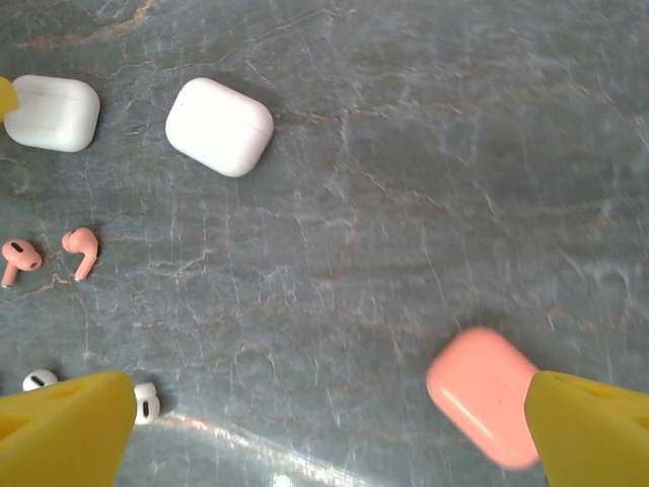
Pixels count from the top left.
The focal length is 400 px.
<question>Along the camera's axes (x right, y down, z forward), how many centimeters is the white earbud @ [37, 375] from the gripper's fingertips in x, in y, and in z? Make each value positive if it lies on that axis's positive side of the fingertips.</question>
<answer>(-17.4, 4.5, 14.0)</answer>
